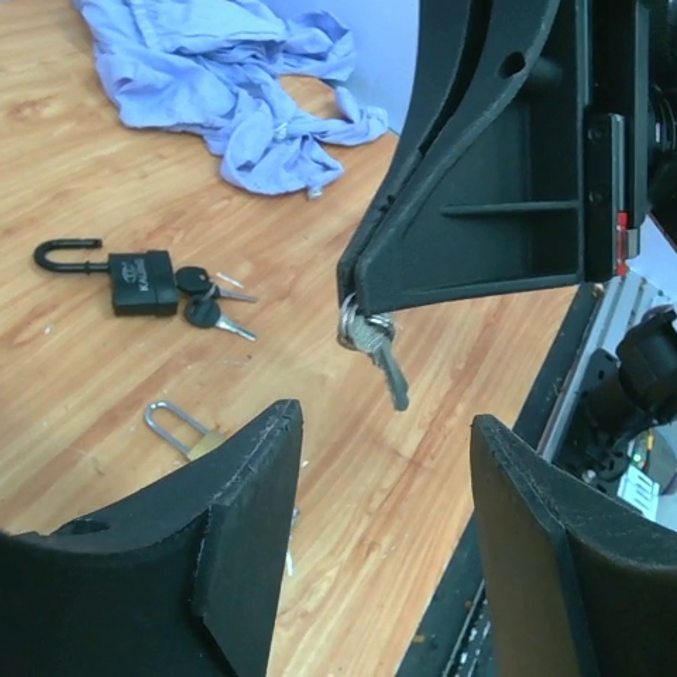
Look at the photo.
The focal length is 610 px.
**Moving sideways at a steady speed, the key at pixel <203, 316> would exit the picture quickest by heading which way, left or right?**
left

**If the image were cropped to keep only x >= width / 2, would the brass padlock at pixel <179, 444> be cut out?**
yes

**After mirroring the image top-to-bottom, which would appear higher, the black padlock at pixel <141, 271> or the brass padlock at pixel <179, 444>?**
the brass padlock

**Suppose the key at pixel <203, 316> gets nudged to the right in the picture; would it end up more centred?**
yes

